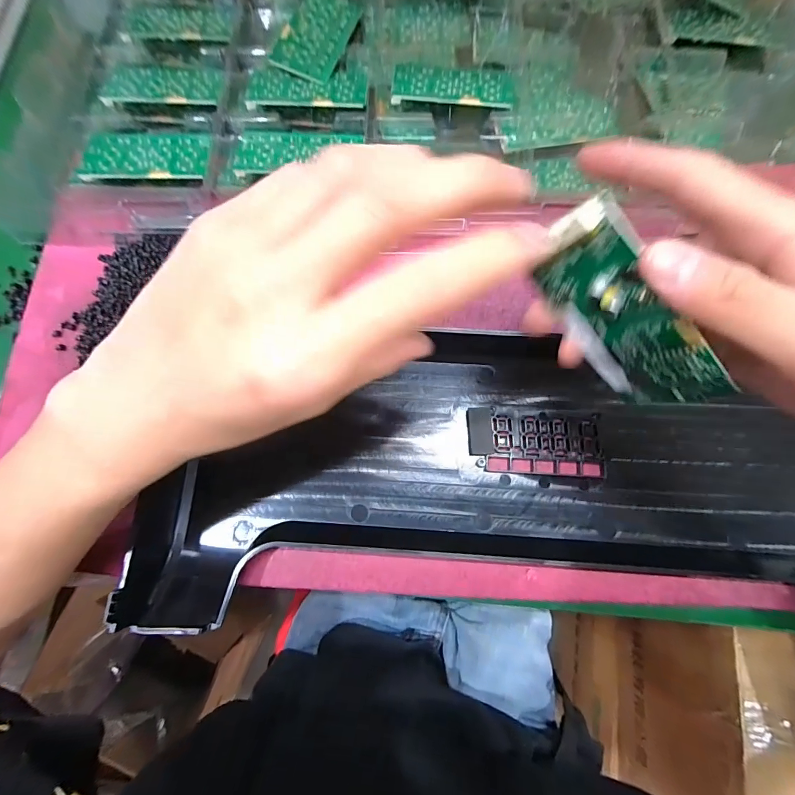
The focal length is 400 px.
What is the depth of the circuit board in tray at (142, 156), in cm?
29.9
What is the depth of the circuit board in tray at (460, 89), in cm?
31.6
